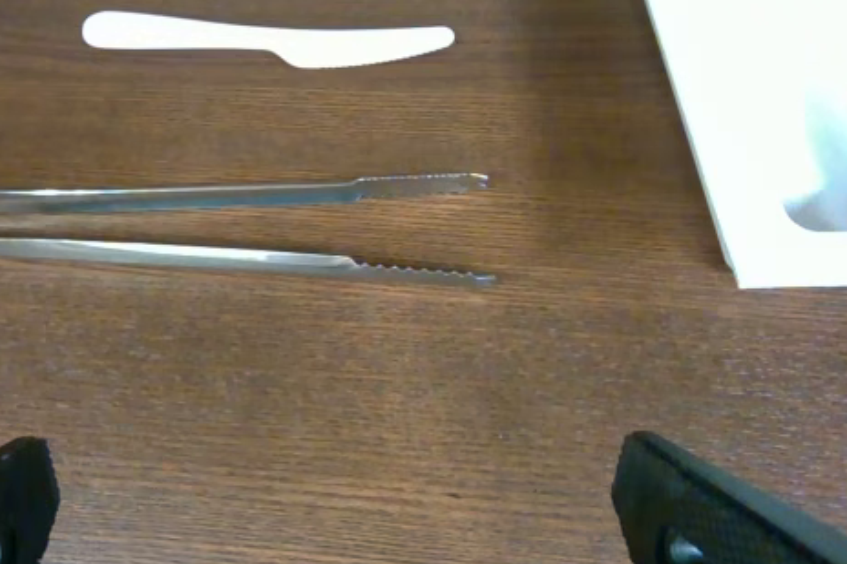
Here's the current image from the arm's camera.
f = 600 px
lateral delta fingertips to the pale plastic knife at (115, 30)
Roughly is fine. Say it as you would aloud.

Left: eleven centimetres.

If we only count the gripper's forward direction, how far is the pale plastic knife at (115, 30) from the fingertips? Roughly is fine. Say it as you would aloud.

Twenty-three centimetres.

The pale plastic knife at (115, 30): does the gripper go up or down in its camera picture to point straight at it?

Up.

